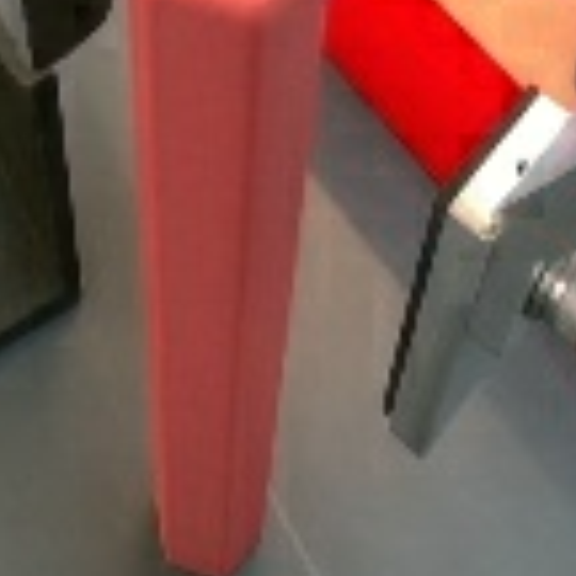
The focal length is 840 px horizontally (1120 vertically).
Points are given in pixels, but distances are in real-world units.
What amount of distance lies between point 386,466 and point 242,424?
8.6 centimetres

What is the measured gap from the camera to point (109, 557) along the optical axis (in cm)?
23.4

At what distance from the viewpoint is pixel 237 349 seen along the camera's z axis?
0.542ft

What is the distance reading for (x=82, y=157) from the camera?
0.992 feet

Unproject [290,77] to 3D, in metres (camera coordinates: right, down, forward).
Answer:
(0.000, -0.025, 0.133)

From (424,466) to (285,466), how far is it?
0.04m

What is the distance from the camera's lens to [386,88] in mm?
317

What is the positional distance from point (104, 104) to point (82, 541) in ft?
0.44

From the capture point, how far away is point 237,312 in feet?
0.52

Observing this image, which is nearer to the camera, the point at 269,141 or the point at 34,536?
the point at 269,141

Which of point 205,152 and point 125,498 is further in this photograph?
point 125,498

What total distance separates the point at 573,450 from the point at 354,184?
0.10m

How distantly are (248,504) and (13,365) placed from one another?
0.09 meters

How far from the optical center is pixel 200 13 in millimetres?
121

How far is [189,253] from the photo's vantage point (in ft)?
0.50

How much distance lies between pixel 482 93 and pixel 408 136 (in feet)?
0.14

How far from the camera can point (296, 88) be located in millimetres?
136

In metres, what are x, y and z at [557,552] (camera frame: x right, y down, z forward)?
(0.078, 0.059, 0.252)

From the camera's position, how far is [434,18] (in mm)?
286

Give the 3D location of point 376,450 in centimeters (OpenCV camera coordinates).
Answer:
(2.7, 3.8, 26.0)
